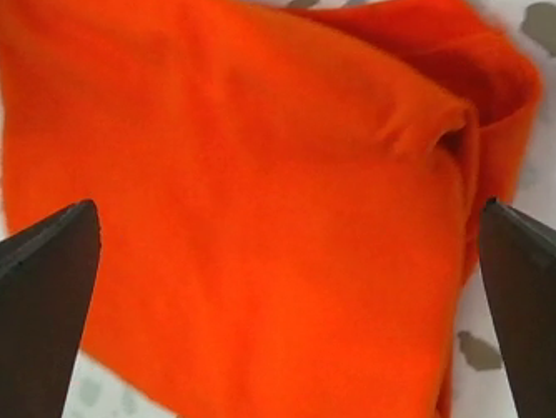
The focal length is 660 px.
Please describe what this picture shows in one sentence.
A bright orange piece of folded cloth lies on a pale surface with greyish spots, with two dark gripper fingers at the left and right edges.
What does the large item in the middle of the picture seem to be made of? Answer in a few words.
soft fabric
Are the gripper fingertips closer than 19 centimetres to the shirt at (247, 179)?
Yes
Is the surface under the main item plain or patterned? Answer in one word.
patterned
